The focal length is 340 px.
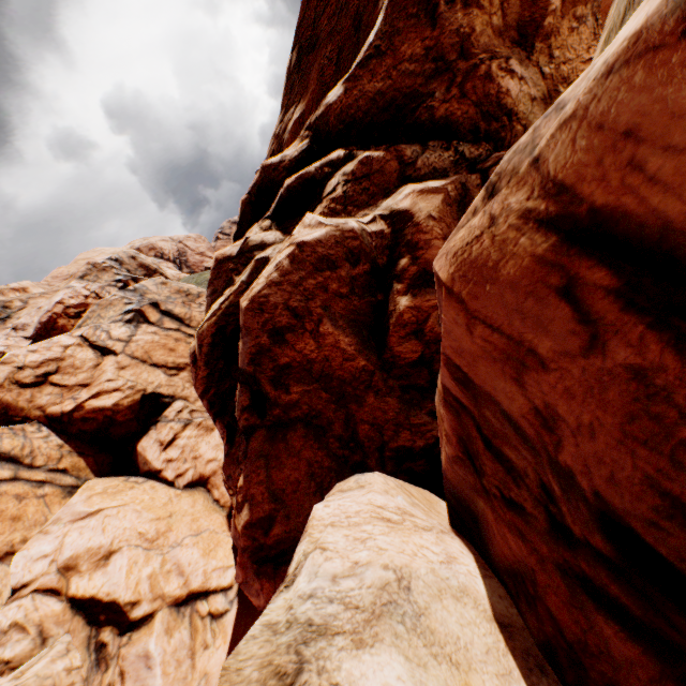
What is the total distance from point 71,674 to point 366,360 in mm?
14920

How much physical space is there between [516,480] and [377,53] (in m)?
11.2

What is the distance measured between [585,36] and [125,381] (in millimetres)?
27546

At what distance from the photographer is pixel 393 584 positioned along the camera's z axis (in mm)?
3531

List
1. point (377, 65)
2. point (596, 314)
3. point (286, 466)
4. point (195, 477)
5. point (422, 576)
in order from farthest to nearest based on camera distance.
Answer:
point (195, 477) > point (377, 65) > point (286, 466) > point (422, 576) > point (596, 314)

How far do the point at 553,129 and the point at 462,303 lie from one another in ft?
5.59

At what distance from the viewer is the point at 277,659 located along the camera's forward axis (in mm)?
2965

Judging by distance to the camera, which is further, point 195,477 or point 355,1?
point 195,477

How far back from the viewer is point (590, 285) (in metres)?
2.83

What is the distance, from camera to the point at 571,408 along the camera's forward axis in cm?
305

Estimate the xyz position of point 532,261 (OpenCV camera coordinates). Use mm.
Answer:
(1739, -754, 3152)

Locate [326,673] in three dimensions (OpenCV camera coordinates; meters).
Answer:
(-0.13, 2.67, 2.77)

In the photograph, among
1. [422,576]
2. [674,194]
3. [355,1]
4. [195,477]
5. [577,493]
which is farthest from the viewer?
[195,477]

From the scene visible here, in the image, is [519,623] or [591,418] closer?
[591,418]

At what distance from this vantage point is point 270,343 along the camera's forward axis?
7109mm

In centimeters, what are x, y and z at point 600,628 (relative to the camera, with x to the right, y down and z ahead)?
(229, 253, 304)

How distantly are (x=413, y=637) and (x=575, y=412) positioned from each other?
8.27 feet

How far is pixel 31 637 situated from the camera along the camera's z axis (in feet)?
39.6

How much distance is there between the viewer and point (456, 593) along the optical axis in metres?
3.77

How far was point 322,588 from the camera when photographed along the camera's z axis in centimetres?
351

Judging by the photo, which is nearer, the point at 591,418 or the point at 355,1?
the point at 591,418

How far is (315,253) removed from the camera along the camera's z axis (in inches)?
276

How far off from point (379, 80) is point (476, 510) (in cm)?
1086
